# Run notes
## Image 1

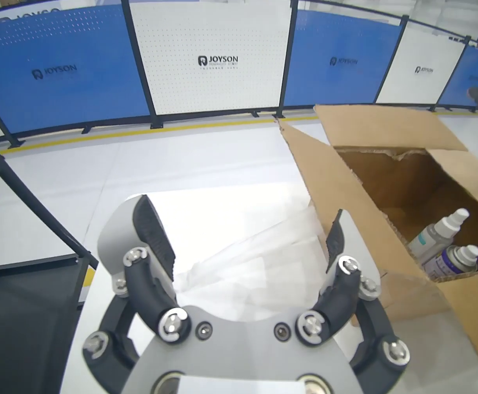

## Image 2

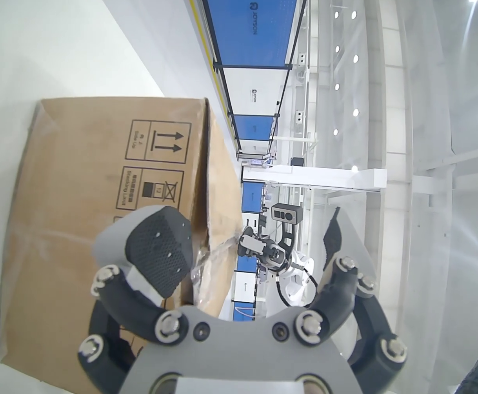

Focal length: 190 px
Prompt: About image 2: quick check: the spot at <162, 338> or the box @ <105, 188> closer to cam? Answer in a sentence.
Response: The spot at <162, 338> is in front.

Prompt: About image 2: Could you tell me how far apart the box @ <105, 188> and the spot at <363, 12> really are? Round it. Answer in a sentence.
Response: My estimate is 947 cm.

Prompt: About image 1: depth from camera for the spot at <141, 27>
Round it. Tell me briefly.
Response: About 150 cm from the camera.

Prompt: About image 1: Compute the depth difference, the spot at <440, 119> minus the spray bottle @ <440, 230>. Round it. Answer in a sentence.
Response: The spot at <440, 119> is 241 cm farther back.

